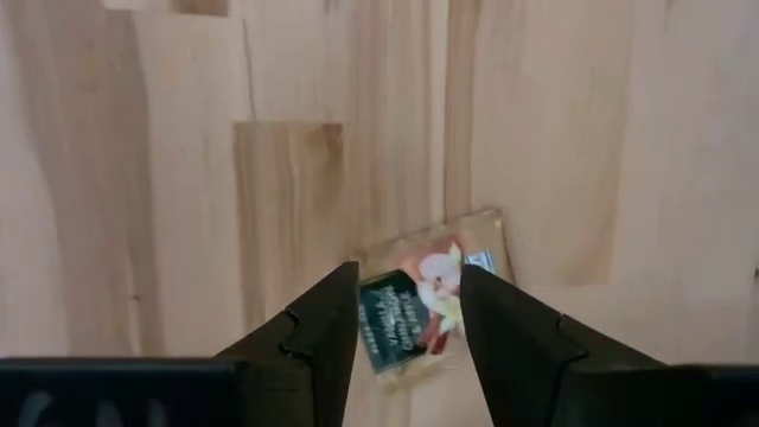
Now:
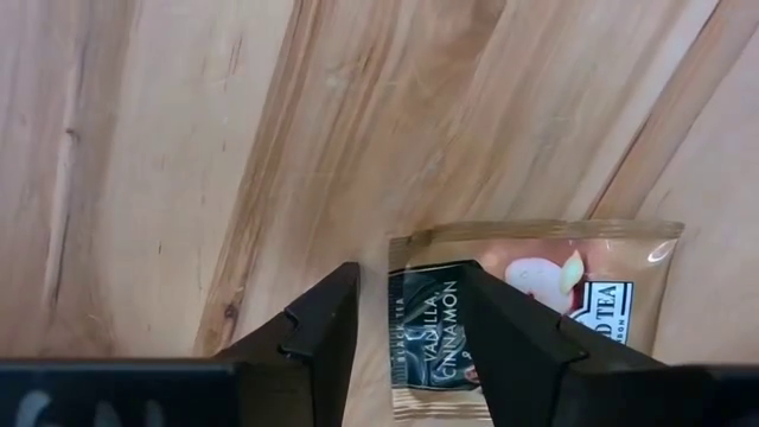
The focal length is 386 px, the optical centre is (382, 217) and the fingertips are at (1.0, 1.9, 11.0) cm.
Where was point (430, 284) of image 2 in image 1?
[375, 293]
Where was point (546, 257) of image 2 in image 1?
[438, 252]
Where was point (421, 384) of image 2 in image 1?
[393, 362]
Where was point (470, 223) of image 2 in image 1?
[382, 243]
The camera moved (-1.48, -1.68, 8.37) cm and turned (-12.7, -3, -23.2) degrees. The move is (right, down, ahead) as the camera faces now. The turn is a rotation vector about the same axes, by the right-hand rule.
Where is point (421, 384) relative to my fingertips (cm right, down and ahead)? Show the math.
In image 1: (393, 362)
Lens distortion: small
Without the rotation = (393, 362) rotated by (12.7, 3, 23.2) degrees = (373, 270)
Disparity in y = 270 - 384 = -114 px
Pixels from centre = 270 - 217 = 53 px
Depth = (focal length × move down - pixels from centre × move ahead) / disparity = (386 × (-1.68) - 53 × 8.37) / (-114) = (-648.48 - 443.61) / (-114) = -1092.09 / (-114) = 9.6 cm
Right of the camera = (x - centre x) × depth / focal length = (421 - 382) × 9.6 / 386 = 1.0 cm
Down from the camera = (y - centre y) × depth / focal length = (384 - 217) × 9.6 / 386 = 4.2 cm
From the fingertips = (right, down, depth) - fingertips = (1.0, 4.2, 9.6) - (1.0, 1.9, 11.0) = (0.0, 2.3, -1.4) cm
Would the fingertips close on that exact spot? maybe
